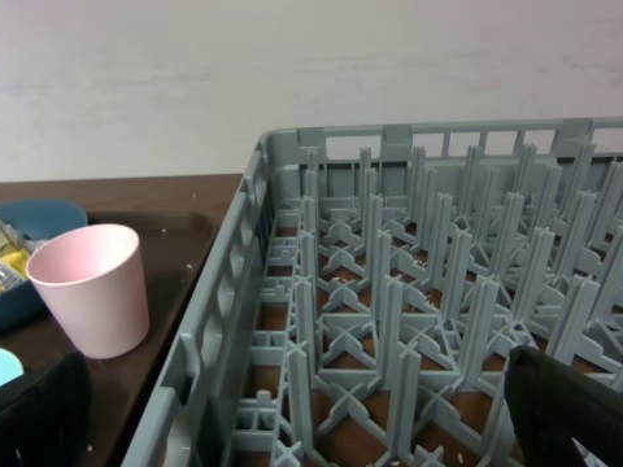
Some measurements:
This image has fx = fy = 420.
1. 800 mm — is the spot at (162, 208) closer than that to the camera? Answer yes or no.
yes
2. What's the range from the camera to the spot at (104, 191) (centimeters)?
58.8 cm
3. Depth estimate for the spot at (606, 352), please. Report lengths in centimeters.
29.3 cm
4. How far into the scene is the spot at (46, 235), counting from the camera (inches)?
17.8 in
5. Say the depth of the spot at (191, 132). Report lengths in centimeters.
59.3 cm
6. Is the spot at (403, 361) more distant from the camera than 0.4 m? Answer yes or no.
no
